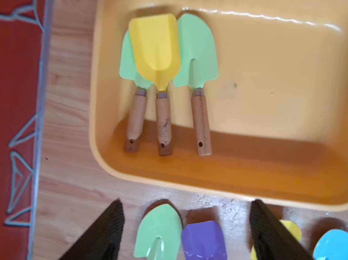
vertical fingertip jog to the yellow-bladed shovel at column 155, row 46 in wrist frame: Up 1.8 inches.
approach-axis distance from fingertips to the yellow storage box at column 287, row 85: 7.5 inches.
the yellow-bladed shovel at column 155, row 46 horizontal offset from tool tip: Left 1.6 inches.
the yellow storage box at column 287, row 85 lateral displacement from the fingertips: Right 6.0 inches.
